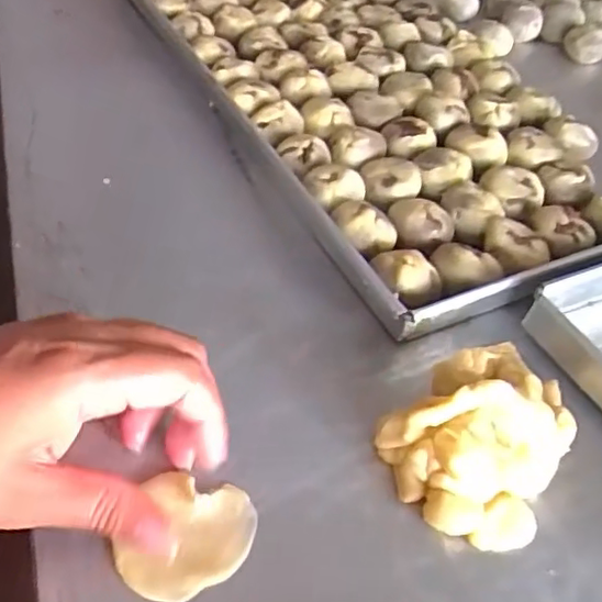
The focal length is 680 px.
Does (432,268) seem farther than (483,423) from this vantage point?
Yes

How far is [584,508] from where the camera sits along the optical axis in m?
0.32

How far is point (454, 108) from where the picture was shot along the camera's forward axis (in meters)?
0.49

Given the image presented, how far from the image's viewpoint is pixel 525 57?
0.63m

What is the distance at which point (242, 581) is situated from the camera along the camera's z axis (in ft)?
0.91

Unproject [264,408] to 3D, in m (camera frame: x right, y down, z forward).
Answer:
(-0.018, 0.051, 0.328)

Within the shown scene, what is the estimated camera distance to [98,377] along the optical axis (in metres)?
0.25

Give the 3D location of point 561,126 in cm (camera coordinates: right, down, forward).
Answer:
(18.5, -12.4, 48.3)

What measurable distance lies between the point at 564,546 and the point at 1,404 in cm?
23.9

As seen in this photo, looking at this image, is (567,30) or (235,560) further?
(567,30)

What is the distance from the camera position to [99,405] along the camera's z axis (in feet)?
0.82

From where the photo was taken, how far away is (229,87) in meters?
0.49

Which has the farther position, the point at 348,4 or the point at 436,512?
the point at 348,4

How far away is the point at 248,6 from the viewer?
0.58 metres

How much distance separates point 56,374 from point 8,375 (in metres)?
0.02

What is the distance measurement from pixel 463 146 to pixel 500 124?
0.168ft

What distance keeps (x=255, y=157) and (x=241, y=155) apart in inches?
0.76

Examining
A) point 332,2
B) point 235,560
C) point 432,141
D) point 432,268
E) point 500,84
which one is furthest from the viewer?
point 332,2

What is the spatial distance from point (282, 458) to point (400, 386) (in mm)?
77

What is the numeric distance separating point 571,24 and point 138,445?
0.54 meters

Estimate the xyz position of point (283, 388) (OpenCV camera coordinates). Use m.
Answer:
(-0.009, 0.043, 0.337)

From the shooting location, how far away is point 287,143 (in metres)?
0.45

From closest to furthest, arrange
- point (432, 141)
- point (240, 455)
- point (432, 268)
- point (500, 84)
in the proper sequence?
1. point (240, 455)
2. point (432, 268)
3. point (432, 141)
4. point (500, 84)
